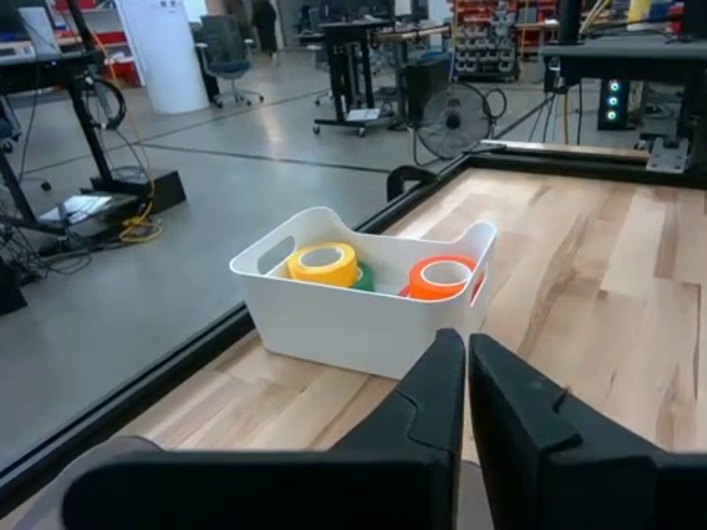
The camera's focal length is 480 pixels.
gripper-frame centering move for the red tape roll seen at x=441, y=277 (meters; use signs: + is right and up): [0.006, -0.090]
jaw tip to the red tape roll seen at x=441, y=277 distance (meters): 0.297
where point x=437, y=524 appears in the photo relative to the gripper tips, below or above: below
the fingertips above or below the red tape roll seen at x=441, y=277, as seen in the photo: below
